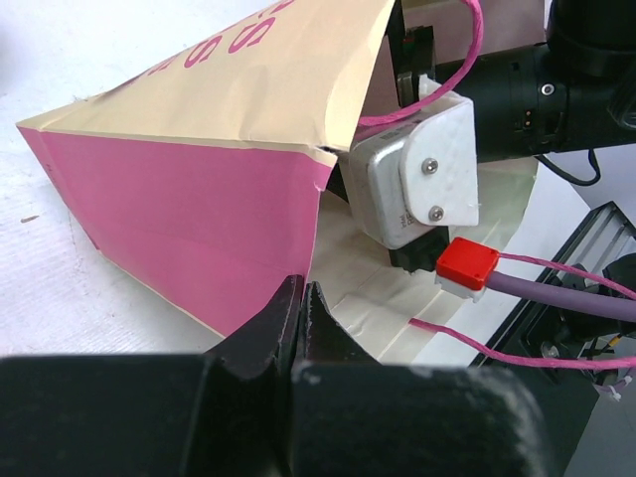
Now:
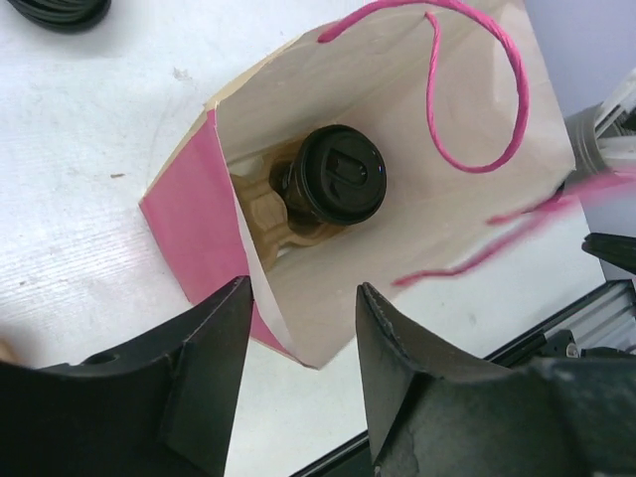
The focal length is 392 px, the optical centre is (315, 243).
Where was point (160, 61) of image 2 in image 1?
[55, 92]
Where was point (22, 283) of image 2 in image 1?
out of view
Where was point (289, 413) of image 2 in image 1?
hidden
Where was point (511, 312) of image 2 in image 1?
[515, 262]
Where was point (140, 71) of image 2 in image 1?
[34, 105]
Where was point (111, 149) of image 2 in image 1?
[16, 192]
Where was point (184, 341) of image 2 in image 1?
on the gripper
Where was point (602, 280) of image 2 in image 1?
[587, 210]
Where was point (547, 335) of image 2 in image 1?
[560, 276]
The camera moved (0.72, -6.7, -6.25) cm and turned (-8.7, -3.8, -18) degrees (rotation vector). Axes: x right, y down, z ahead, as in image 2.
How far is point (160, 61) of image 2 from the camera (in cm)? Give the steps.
Same point in image 1: (55, 92)
Lens distortion: small
With the camera's turn undone = (55, 92) rotated by (8.7, 3.8, 18) degrees = (140, -48)
Parallax in y = -48 − 61 = -109 px
Pixels from centre = -48 − 243 = -291 px
Depth = (focal length × move down − pixels from centre × move ahead) / parallax = (392 × (-6.7) − (-291) × (-6.25)) / (-109) = (-2626.4 − 1818.75) / (-109) = -4445.15 / (-109) = 40.8 cm
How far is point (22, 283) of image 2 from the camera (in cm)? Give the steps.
Same point in image 1: out of view, so can't triangulate
Estimated depth ≈ 32.8 cm
